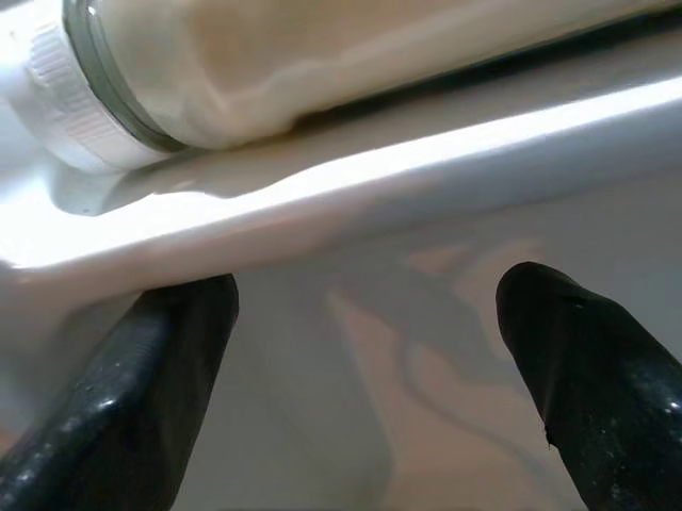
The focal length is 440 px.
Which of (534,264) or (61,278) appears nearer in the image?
(61,278)

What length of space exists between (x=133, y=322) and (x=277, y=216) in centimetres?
2.9

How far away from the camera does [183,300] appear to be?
0.241 ft

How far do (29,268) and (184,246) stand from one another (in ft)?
0.095

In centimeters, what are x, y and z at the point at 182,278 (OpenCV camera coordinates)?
(-2.7, 0.4, 7.2)

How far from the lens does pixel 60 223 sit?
0.084 meters

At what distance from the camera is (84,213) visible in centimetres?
8.5

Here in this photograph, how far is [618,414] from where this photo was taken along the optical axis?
0.061m

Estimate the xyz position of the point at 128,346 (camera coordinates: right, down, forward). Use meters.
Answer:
(-0.032, 0.014, 0.064)

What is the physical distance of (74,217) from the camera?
0.083m

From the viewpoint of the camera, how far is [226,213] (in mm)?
68

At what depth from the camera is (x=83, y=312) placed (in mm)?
79

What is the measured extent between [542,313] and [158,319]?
69mm

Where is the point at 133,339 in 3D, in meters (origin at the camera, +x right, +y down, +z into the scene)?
(-0.032, 0.013, 0.065)

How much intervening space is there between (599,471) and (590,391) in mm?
12

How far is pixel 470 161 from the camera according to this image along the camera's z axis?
6.1 centimetres

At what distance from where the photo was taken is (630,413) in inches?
2.34

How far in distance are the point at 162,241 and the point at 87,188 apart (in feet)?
0.105

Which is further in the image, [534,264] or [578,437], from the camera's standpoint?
[534,264]
